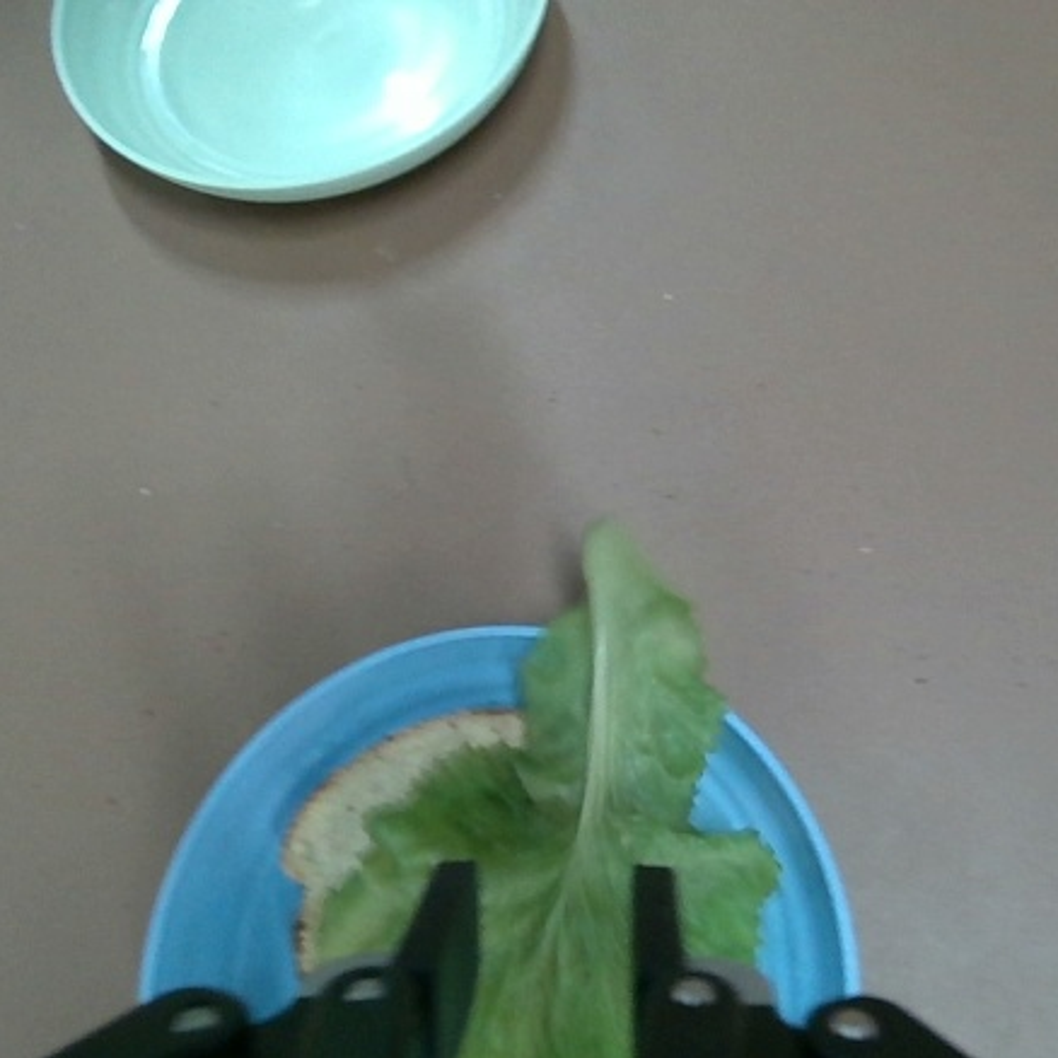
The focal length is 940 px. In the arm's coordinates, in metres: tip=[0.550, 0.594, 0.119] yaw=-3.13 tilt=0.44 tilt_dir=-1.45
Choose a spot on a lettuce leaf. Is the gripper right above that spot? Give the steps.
Lettuce leaf: pixel (588, 822)
Where the gripper would land: (595, 913)
Error right in the picture ≈ -0.002 m
Error up in the picture ≈ 0.023 m
Picture right, in the arm's axes = (cos(yaw), sin(yaw)) = (cos(-3.13), sin(-3.13)) = (-1.000, -0.012)
Picture up, in the arm's axes = (-sin(yaw), cos(yaw)) = (0.012, -1.000)
Move = error right × picture right + error up × picture up = -0.002 × (-1.000, -0.012) + 0.023 × (0.012, -1.000) = (0.002, -0.023) m
New position = tip + move = (0.550, 0.594) + (0.002, -0.023) = (0.552, 0.571) m
Distance to move = √(0.002² + (-0.023)²) = 0.023 m
Lined up (within 0.02 m)? 0.023 ≥ 0.02, so no
